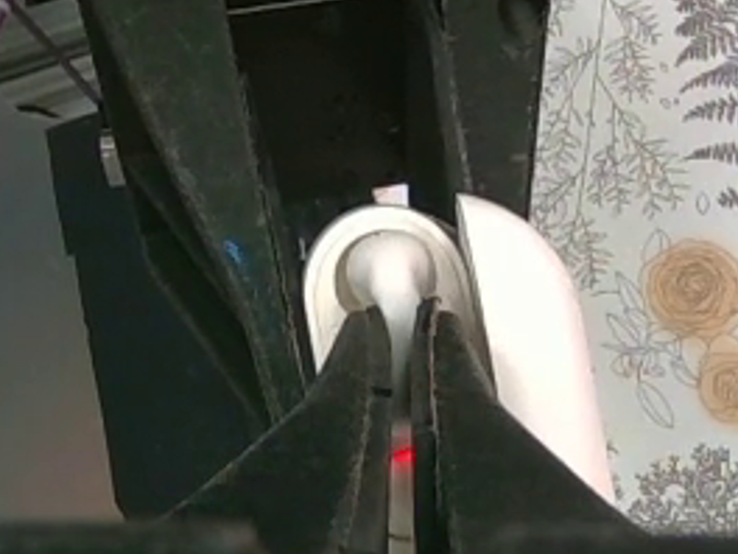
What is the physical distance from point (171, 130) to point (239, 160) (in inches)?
0.42

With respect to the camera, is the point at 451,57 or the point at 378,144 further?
the point at 378,144

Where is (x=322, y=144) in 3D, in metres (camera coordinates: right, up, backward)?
(-0.008, 0.025, -0.205)

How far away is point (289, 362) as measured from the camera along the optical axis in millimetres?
163

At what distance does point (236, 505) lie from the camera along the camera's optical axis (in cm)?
8.4

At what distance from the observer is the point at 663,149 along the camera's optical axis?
0.447 m

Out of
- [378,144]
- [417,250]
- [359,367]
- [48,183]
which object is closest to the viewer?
[359,367]

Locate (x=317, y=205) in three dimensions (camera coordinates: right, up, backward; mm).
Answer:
(-10, 14, -214)

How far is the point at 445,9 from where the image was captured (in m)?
0.161

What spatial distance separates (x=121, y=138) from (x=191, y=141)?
36 mm

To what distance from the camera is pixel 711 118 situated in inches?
17.60

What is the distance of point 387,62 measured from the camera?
196mm

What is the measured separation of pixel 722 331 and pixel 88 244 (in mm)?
271

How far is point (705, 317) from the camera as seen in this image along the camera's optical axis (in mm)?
425

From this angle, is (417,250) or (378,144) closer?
(417,250)

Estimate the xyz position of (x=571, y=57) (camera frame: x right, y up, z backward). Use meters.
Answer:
(0.088, 0.095, -0.467)

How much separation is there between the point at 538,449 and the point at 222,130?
0.080 meters

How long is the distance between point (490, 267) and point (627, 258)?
30.5 cm

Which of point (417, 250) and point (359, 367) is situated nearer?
point (359, 367)

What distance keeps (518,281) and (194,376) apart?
33.1cm

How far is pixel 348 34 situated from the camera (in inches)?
7.47

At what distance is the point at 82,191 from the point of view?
1.629 feet

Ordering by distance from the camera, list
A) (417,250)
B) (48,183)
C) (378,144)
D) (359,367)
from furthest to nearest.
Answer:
(48,183) → (378,144) → (417,250) → (359,367)
